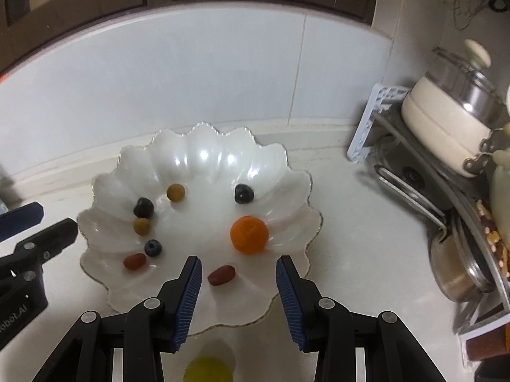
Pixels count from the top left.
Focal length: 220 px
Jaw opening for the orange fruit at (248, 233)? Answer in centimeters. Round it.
4 cm

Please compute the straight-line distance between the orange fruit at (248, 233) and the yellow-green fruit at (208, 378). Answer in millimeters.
162 mm

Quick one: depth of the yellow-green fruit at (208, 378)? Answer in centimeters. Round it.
15 cm

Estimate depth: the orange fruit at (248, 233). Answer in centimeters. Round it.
25 cm

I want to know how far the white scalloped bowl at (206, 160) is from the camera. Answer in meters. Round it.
0.33 m

